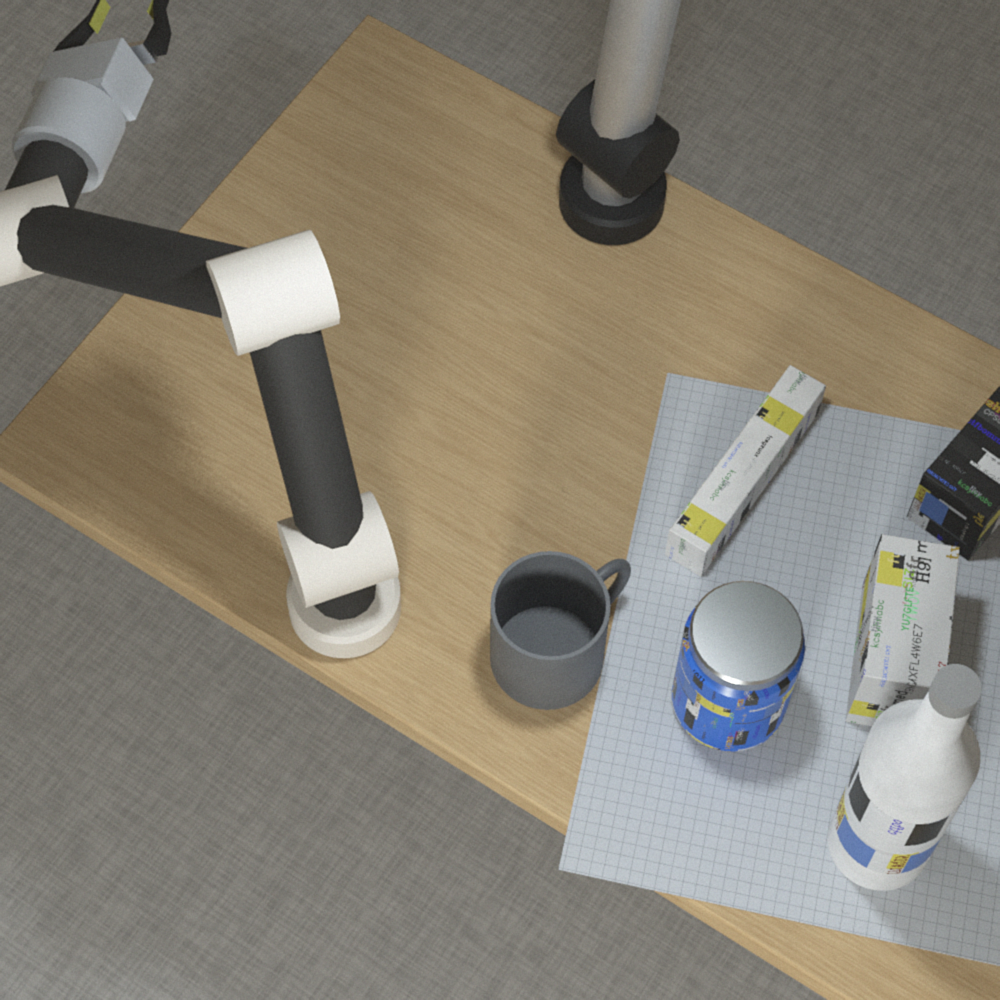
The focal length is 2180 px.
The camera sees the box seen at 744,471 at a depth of 6 feet.
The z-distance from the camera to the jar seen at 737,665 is 5 feet.
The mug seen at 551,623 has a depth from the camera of 6 feet.
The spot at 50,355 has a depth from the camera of 8 feet.
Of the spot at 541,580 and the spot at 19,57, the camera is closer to the spot at 541,580.
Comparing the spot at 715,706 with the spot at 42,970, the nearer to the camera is the spot at 715,706.
